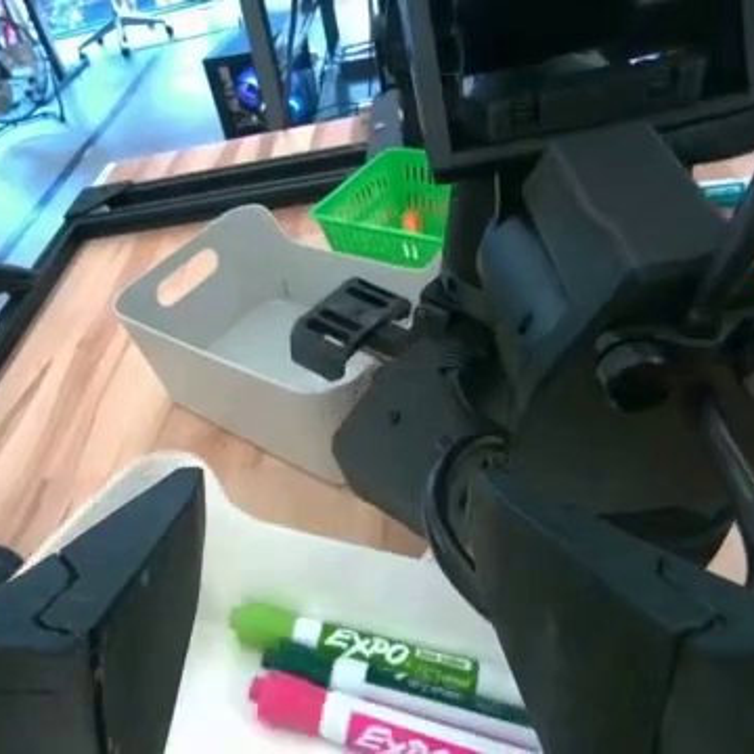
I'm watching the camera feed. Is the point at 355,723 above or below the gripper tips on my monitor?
below
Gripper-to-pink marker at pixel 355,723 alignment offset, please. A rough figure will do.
right 2 cm, down 17 cm
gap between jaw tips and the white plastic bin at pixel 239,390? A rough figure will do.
26 cm
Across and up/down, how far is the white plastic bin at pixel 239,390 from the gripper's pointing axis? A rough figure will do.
left 3 cm, down 7 cm
